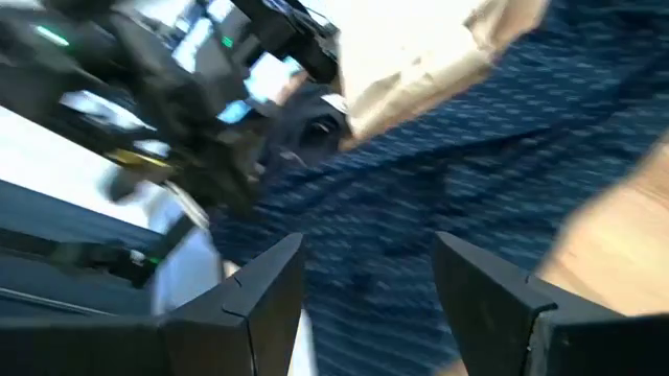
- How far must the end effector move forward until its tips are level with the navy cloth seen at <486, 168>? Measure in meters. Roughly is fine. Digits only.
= 0.24
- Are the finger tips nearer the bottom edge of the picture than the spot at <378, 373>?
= no
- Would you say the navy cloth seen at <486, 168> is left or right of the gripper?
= right
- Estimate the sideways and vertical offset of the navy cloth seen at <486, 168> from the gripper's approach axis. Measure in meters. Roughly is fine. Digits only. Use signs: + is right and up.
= [0.14, -0.05]
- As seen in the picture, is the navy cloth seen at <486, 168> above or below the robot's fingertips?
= above
